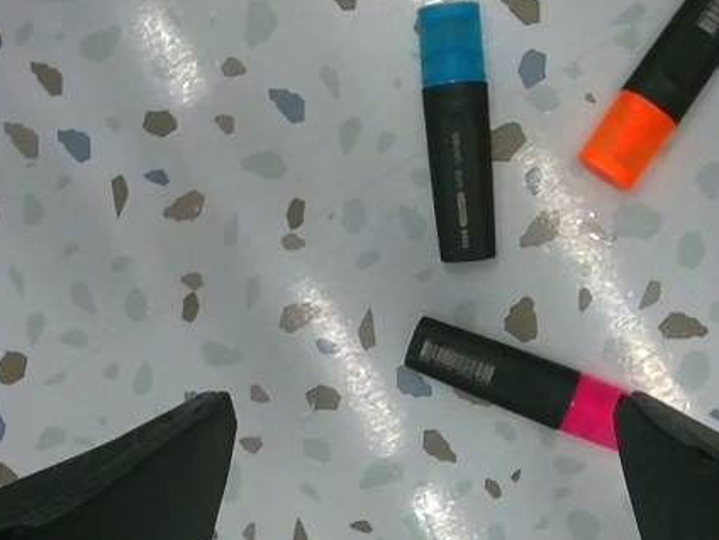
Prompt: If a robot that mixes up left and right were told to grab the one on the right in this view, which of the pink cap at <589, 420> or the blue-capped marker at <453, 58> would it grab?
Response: the blue-capped marker

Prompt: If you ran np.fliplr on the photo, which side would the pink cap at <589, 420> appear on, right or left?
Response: left

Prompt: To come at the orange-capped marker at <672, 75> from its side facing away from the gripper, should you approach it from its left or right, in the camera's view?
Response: right

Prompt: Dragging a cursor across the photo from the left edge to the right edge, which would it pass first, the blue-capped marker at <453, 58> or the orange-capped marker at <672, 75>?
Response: the blue-capped marker

